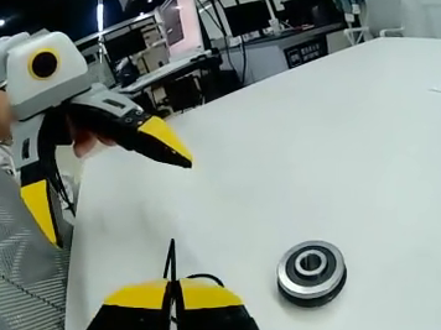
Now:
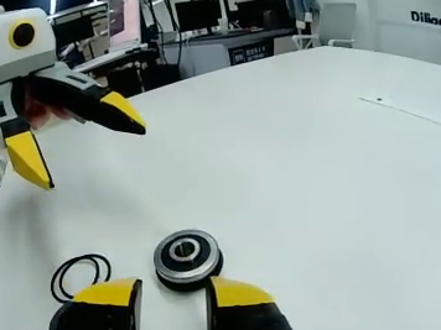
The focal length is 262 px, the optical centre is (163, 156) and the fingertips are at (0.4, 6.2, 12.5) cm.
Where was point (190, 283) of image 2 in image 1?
[318, 298]
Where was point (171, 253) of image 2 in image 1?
[297, 267]
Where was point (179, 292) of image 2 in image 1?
[303, 306]
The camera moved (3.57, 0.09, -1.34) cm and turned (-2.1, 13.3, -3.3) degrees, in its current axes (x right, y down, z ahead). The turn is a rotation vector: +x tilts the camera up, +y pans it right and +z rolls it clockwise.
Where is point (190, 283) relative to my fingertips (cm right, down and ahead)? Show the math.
Match in image 1: (318, 298)
Lens distortion: too large to triangulate
Estimated depth ≈ 14.1 cm
Right of the camera ≈ 1.6 cm
Down from the camera ≈ 7.5 cm
Offset = (right, down, depth) - fingertips = (1.6, 7.5, 14.1) - (0.4, 6.2, 12.5) = (1.2, 1.3, 1.6) cm
Between the fingers? no
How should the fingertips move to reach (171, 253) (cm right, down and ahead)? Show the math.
Match in image 1: (297, 267)
Lens distortion: too large to triangulate
Estimated depth ≈ 15.5 cm
Right of the camera ≈ 0.5 cm
Down from the camera ≈ 6.0 cm
Offset = (right, down, depth) - fingertips = (0.5, 6.0, 15.5) - (0.4, 6.2, 12.5) = (0.1, -0.2, 3.0) cm
Between the fingers? no
